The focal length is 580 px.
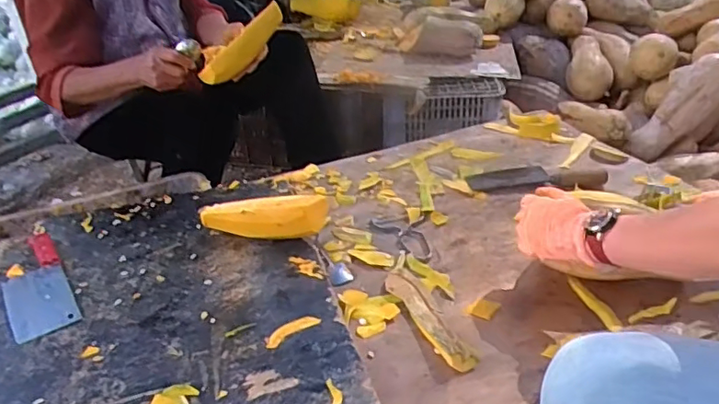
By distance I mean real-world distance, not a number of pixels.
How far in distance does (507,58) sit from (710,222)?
1.373 m

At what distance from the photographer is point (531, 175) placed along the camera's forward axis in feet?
3.588

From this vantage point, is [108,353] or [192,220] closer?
[108,353]

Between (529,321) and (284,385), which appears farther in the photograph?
(529,321)

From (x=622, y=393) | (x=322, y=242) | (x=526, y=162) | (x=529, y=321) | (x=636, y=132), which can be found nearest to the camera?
(x=622, y=393)

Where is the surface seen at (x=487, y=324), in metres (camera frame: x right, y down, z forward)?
(0.172, 0.163, 0.772)

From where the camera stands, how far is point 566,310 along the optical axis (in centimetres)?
79.5

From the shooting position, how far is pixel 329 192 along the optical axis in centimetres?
107.9

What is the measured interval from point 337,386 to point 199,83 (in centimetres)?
69.0

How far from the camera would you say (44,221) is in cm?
101.8

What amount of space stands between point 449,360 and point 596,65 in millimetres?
1444

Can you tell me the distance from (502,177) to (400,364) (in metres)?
0.519

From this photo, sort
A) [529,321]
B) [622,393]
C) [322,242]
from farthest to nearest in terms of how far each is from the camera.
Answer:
[322,242]
[529,321]
[622,393]

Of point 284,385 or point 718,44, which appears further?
point 718,44

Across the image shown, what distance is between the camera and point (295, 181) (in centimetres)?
111.6

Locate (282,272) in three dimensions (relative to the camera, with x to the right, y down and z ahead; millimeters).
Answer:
(-114, 105, 862)

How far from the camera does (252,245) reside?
0.926m

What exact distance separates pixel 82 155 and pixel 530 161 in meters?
1.429

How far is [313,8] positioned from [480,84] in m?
0.773

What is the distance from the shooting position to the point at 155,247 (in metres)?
0.929

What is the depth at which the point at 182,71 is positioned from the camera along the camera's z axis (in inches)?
41.35

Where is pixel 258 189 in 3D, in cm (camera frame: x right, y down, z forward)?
(-18.6, -2.4, 107.4)

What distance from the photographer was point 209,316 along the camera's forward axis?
77.6 centimetres
